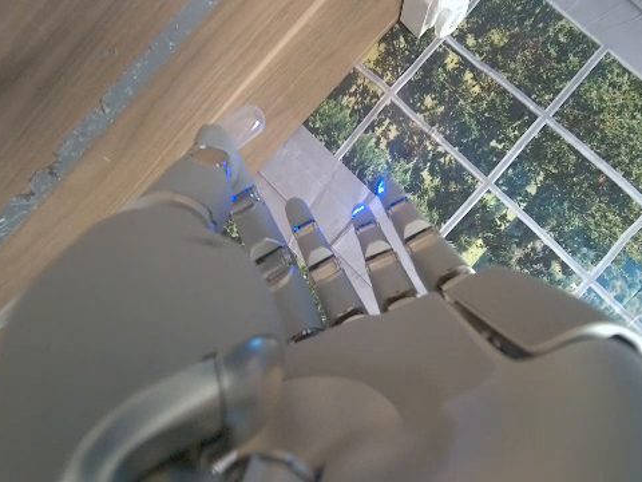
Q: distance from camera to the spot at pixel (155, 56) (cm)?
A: Around 23.3 cm.
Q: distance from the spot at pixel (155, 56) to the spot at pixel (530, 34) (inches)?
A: About 20.6 in, straight-line.
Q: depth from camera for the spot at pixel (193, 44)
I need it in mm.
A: Around 248 mm.
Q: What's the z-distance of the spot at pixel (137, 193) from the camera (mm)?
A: Close to 324 mm.
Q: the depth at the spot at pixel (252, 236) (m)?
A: Roughly 0.125 m.
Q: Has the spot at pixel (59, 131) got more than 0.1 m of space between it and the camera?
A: yes
